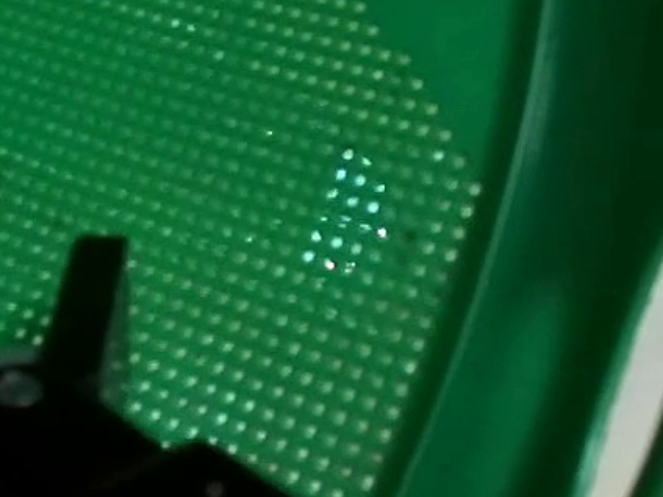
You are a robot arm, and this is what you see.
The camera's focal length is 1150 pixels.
From where the camera is, is the spot at pixel (133, 347) the more distant one compared to the spot at pixel (69, 357)? Write 1 for yes and 0 for no.
Answer: 1
Distance between the spot at pixel (133, 347) and the spot at pixel (138, 471) please
In cm, please. No need to be exact.
Answer: 8 centimeters
The spot at pixel (13, 11) and the spot at pixel (138, 471): which of them is farther from the lens?
Answer: the spot at pixel (13, 11)
What's the 3D distance the spot at pixel (69, 357) to the spot at pixel (13, 11) in cm? No need to be exact.
Answer: 9 centimeters
